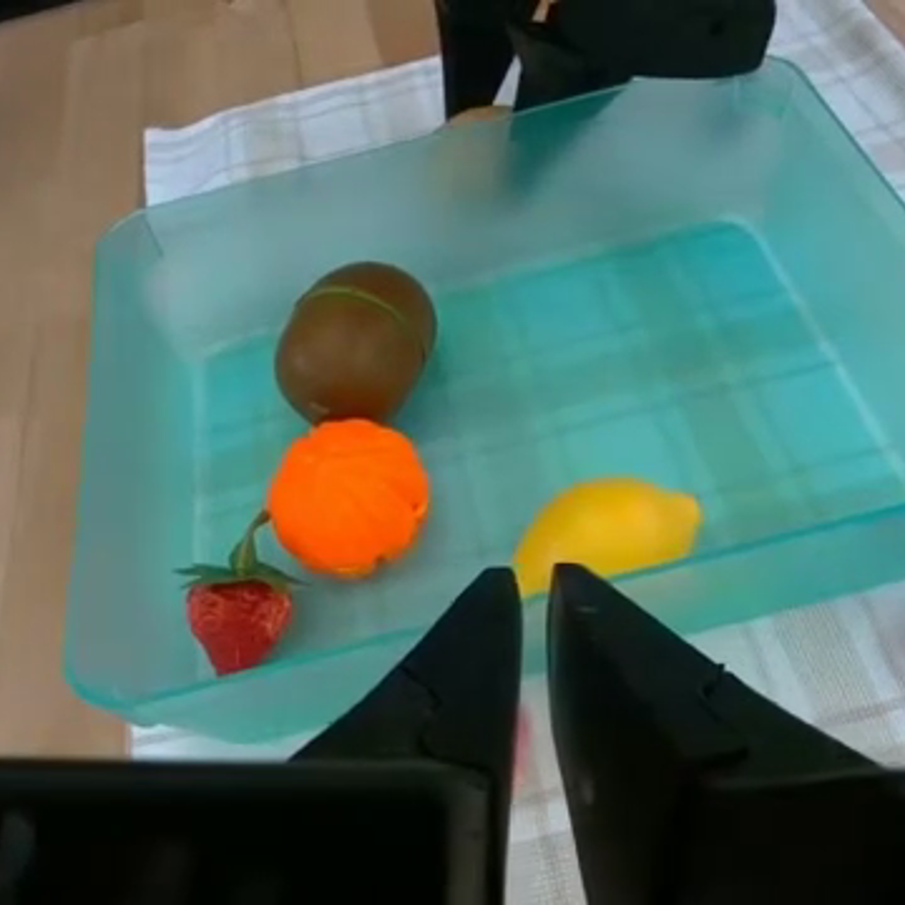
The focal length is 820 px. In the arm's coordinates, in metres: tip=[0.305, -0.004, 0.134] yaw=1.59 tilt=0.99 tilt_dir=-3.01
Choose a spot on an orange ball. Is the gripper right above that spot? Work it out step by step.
Orange ball: pixel (348, 493)
Where the gripper would land: (582, 827)
Offset right in the picture: about -0.061 m
Offset up in the picture: about 0.089 m
Picture right, in the arm's axes = (cos(yaw), sin(yaw)) = (cos(1.59), sin(1.59)) = (-0.019, 1.000)
Picture up, in the arm's axes = (-sin(yaw), cos(yaw)) = (-1.000, -0.019)
Move = offset right * picture right + offset up * picture up = -0.061 * (-0.019, 1.000) + 0.089 * (-1.000, -0.019) = (-0.088, -0.063) m
Target = tip + move = (0.305, -0.004) + (-0.088, -0.063) = (0.217, -0.067) m
Distance to move = sqrt((-0.088)^2 + (-0.063)^2) = 0.108 m
Lined up (within 0.02 m)? 0.108 >= 0.02, so no
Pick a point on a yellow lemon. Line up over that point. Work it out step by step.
Yellow lemon: pixel (607, 531)
Where the gripper would land: (582, 827)
Offset right in the picture: about 0.015 m
Offset up in the picture: about 0.068 m
Picture right, in the arm's axes = (cos(yaw), sin(yaw)) = (cos(1.59), sin(1.59)) = (-0.019, 1.000)
Picture up, in the arm's axes = (-sin(yaw), cos(yaw)) = (-1.000, -0.019)
Move = offset right * picture right + offset up * picture up = 0.015 * (-0.019, 1.000) + 0.068 * (-1.000, -0.019) = (-0.068, 0.014) m
Target = tip + move = (0.305, -0.004) + (-0.068, 0.014) = (0.237, 0.010) m
Distance to move = sqrt((-0.068)^2 + 0.014^2) = 0.069 m
Lined up before moving (within 0.02 m)? 0.069 >= 0.02, so no
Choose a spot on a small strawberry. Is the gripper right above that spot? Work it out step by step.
Small strawberry: pixel (235, 617)
Where the gripper would land: (582, 827)
Offset right in the picture: about -0.096 m
Offset up in the picture: about 0.055 m
Picture right, in the arm's axes = (cos(yaw), sin(yaw)) = (cos(1.59), sin(1.59)) = (-0.019, 1.000)
Picture up, in the arm's axes = (-sin(yaw), cos(yaw)) = (-1.000, -0.019)
Move = offset right * picture right + offset up * picture up = -0.096 * (-0.019, 1.000) + 0.055 * (-1.000, -0.019) = (-0.053, -0.097) m
Target = tip + move = (0.305, -0.004) + (-0.053, -0.097) = (0.252, -0.101) m
Distance to move = sqrt((-0.053)^2 + (-0.097)^2) = 0.111 m
Lined up (within 0.02 m)? 0.111 >= 0.02, so no
